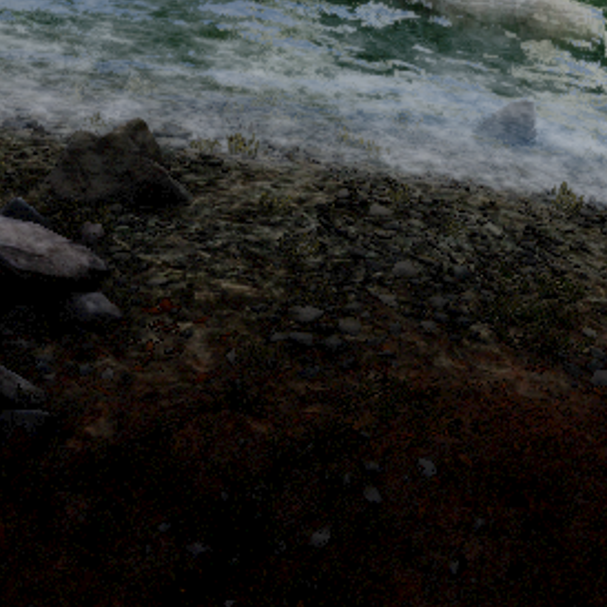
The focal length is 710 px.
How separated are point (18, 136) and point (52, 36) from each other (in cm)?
482

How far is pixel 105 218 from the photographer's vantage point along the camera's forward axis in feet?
20.7

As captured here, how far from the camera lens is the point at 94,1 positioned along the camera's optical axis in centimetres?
1406

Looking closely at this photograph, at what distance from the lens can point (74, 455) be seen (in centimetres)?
382

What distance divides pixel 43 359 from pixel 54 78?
268 inches

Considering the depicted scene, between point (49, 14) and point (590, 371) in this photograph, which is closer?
point (590, 371)

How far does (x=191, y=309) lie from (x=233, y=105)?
18.3 ft

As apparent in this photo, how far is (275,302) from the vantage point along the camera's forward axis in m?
5.54

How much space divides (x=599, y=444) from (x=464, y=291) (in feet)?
6.73

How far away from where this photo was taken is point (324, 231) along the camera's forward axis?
678cm

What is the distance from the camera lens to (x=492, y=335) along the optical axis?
5.34m

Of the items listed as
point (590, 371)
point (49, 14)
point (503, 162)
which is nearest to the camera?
point (590, 371)

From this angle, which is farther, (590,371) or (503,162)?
(503,162)

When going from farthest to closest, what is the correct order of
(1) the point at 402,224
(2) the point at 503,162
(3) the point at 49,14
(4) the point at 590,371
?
(3) the point at 49,14
(2) the point at 503,162
(1) the point at 402,224
(4) the point at 590,371

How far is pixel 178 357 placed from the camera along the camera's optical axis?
4.78 metres

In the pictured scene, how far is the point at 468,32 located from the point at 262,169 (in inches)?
392

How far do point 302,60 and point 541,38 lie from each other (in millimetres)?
6749

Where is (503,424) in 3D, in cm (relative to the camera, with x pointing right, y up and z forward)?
(125, -74, 435)

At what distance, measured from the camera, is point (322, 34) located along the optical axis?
48.7 ft

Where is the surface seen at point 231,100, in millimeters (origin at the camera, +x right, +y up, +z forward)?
(-1031, 3048, 10637)

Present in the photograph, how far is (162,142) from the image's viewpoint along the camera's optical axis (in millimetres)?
8569

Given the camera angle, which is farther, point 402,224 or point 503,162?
point 503,162

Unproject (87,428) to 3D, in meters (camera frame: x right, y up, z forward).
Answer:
(-1.09, -0.62, 4.12)
